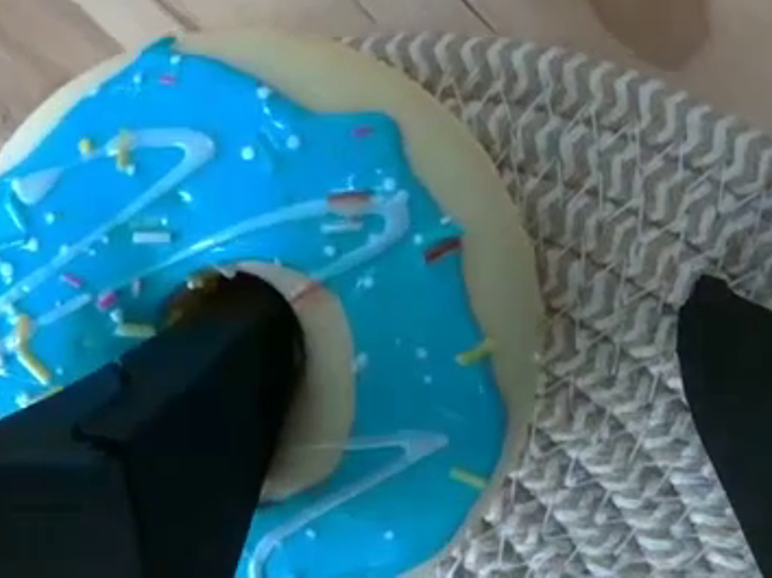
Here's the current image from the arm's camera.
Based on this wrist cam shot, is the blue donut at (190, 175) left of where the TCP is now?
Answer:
yes
